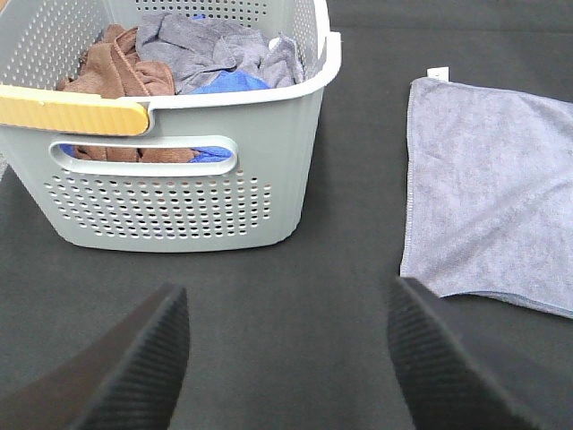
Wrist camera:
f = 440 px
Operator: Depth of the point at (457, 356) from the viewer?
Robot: The camera is 0.081 metres from the point at (457, 356).
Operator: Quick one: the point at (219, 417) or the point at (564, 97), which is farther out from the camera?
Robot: The point at (564, 97), it's more distant.
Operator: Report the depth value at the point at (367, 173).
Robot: 0.482 metres from the camera.
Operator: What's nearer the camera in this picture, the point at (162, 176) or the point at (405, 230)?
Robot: The closer one is the point at (162, 176).
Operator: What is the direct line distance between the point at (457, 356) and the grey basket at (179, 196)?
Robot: It's about 0.276 metres.
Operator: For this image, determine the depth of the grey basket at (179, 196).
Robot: 0.332 metres.
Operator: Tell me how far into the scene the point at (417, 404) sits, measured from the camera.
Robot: Roughly 0.101 metres.
